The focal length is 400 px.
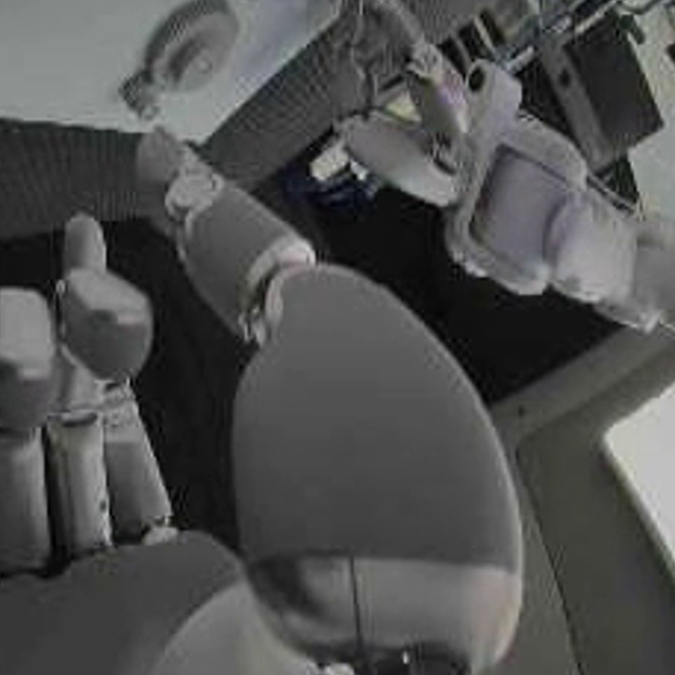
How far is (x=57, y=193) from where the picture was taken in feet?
0.793

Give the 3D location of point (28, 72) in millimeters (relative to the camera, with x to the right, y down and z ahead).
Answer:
(-132, -101, 125)

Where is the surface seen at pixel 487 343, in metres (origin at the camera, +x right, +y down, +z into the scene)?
(1.037, 0.039, 2.752)

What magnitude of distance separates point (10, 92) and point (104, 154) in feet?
0.428

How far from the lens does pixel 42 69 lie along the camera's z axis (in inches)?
5.16

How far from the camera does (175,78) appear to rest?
194 mm

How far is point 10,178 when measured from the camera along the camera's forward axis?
0.592ft

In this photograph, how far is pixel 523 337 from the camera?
2.671m

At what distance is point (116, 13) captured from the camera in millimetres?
140

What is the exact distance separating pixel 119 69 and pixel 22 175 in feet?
0.301

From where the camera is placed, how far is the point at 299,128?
57.2 centimetres

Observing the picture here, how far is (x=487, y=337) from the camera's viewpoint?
2736 millimetres

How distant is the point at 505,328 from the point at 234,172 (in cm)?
250.8

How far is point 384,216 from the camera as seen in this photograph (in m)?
2.624

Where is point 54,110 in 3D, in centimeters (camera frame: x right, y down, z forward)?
(-14.6, -10.2, 16.2)

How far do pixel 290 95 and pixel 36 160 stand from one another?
30.0cm
